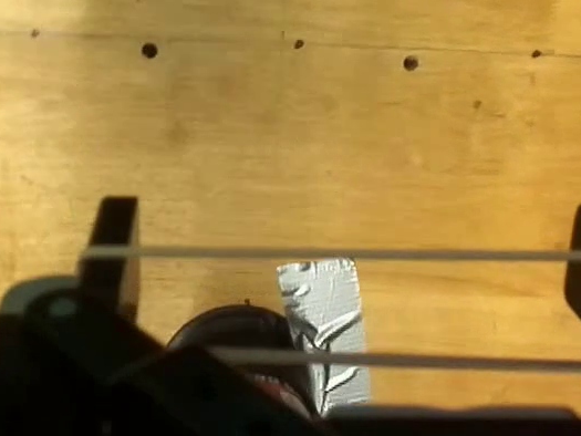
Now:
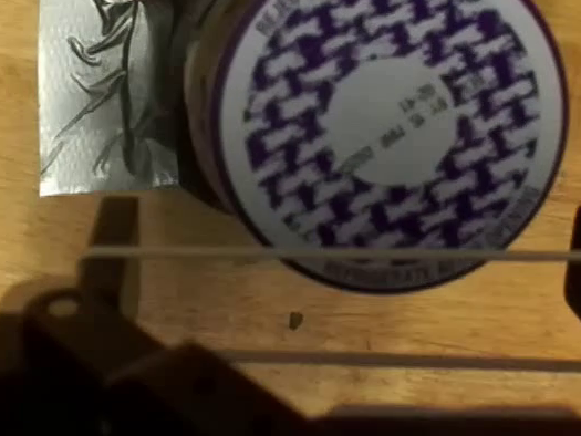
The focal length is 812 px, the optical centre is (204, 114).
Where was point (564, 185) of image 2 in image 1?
hidden
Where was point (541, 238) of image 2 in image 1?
out of view
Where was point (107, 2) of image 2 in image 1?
hidden
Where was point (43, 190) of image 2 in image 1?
out of view
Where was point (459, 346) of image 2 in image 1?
out of view
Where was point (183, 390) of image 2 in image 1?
on the gripper
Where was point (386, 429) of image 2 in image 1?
on the gripper
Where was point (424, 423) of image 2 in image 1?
on the gripper
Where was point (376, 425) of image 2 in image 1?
on the gripper
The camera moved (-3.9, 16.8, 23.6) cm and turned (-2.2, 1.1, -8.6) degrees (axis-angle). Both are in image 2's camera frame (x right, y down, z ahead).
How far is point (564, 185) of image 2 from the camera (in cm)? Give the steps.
In image 1: hidden, so can't triangulate
Depth ≈ 28.8 cm
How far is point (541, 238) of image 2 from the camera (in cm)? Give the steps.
In image 1: out of view, so can't triangulate
Depth ≈ 29.0 cm
